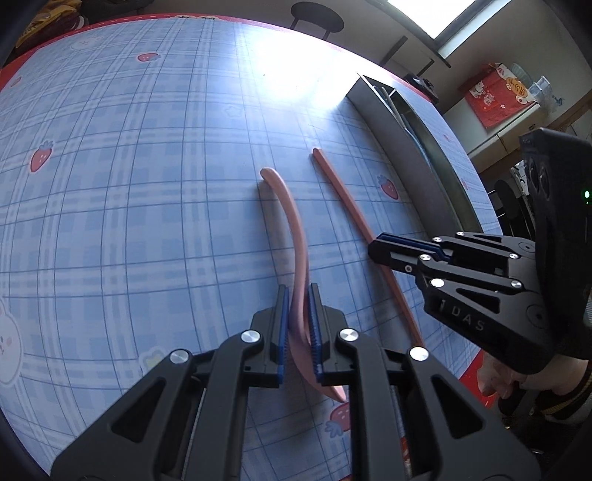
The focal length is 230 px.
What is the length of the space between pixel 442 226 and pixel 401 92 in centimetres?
41.1

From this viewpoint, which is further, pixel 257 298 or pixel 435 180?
pixel 435 180

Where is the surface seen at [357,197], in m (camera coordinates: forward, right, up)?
(0.191, 0.053, 0.035)

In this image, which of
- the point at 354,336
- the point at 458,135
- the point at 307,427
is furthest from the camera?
the point at 458,135

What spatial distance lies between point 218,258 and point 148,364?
0.07 metres

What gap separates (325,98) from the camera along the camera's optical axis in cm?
24.1

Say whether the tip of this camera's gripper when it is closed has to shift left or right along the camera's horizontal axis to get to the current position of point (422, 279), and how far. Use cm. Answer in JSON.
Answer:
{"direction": "right", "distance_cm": 7.5}

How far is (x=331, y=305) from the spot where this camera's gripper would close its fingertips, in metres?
0.03

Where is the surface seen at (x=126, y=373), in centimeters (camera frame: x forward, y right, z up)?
(7.7, -8.7, -7.0)

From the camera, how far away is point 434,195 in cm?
20.2

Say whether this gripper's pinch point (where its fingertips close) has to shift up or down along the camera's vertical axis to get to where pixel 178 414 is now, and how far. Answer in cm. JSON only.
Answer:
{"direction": "down", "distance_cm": 1.7}

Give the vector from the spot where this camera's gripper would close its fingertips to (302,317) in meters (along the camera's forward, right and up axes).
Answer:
(-0.012, 0.004, -0.008)

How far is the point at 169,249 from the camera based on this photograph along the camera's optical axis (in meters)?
0.11

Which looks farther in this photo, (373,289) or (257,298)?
(373,289)

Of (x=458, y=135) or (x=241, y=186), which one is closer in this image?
(x=241, y=186)

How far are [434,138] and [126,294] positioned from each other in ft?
1.21

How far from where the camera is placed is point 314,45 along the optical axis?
0.33 m

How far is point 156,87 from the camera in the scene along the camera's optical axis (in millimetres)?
145

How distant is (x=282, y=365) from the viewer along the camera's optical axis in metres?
0.07

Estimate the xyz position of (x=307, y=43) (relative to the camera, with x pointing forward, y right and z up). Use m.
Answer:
(0.319, 0.023, 0.374)

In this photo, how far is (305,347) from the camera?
11.3 cm

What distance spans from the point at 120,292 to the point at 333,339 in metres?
0.11

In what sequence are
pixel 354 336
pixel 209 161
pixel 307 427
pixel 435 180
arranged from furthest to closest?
pixel 435 180 > pixel 209 161 > pixel 307 427 > pixel 354 336

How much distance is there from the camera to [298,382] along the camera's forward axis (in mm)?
115

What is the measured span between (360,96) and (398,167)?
110mm

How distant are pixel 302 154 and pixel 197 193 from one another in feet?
0.31

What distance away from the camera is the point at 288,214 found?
0.453 ft
